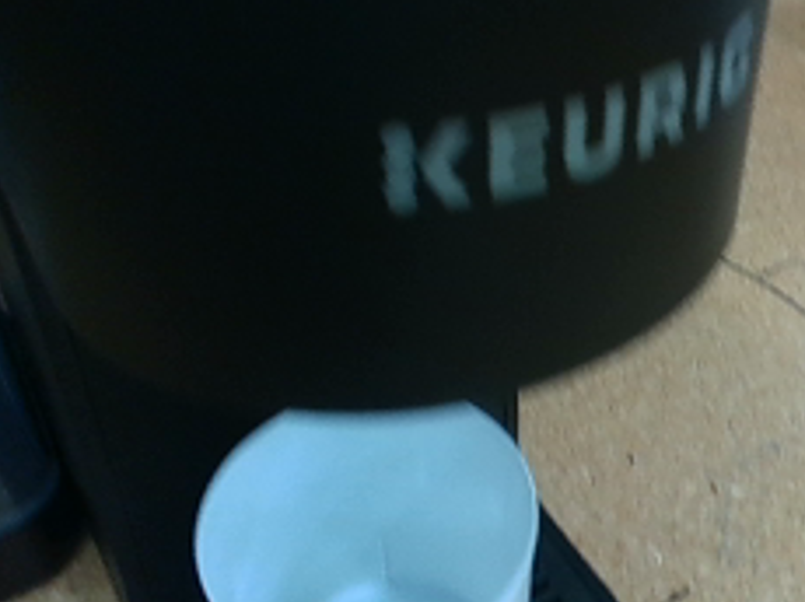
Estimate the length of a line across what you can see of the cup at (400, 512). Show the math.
Actual size ≈ 7.2 cm
Endpoints: (197, 512), (537, 512)
Apparent size = 537 - 197 = 340 px
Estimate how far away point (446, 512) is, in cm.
28.0
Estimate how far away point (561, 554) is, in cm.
32.2
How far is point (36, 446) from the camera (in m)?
0.33
